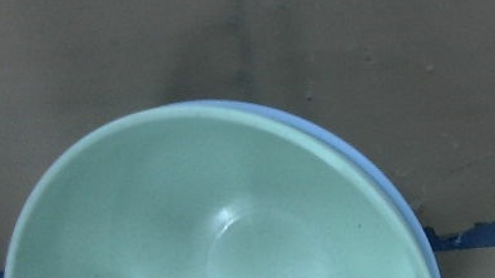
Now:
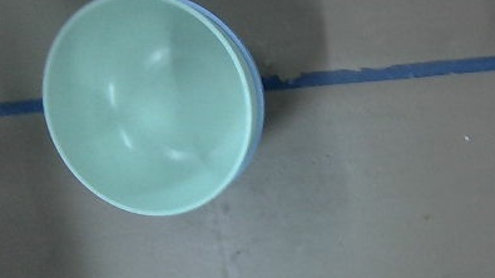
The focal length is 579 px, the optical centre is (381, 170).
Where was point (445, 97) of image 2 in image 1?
out of view
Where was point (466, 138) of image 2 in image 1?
out of view
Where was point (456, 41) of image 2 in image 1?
out of view
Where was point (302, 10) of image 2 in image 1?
[482, 113]
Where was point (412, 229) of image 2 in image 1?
out of view
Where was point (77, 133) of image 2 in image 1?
out of view
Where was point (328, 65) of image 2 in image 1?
out of view
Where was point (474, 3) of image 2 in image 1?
out of view
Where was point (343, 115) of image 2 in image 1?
out of view
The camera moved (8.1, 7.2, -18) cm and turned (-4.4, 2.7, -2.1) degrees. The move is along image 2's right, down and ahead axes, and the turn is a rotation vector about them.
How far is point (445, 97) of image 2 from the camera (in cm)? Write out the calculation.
Match in image 1: out of view, so can't triangulate
Depth by eye: about 40.0 cm
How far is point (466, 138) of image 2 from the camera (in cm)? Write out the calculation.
Match in image 1: out of view, so can't triangulate
Depth by eye: about 40.8 cm
